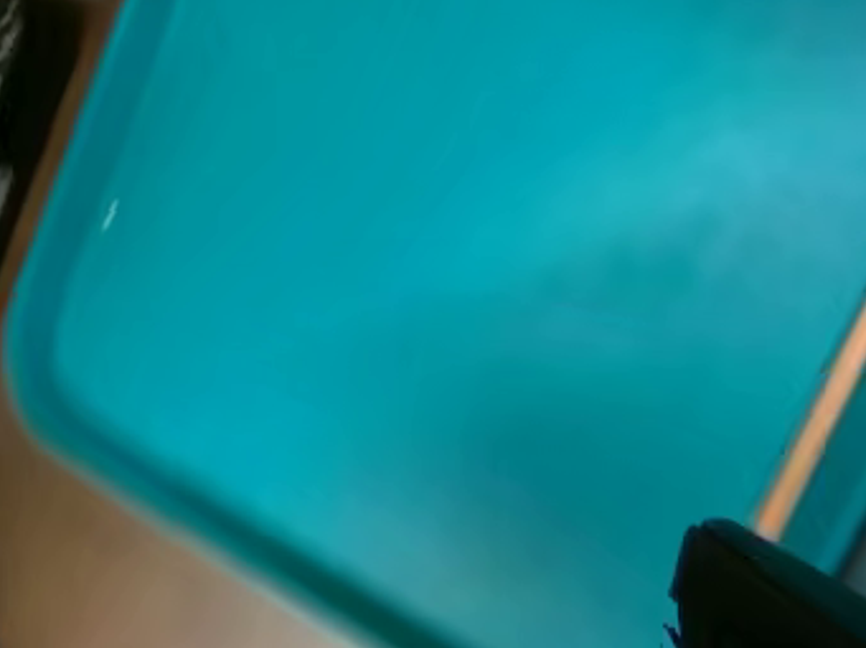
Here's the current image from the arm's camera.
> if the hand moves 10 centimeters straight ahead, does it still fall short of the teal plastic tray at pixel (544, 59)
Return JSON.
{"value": true}
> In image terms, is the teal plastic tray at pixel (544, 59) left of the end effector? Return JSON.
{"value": false}
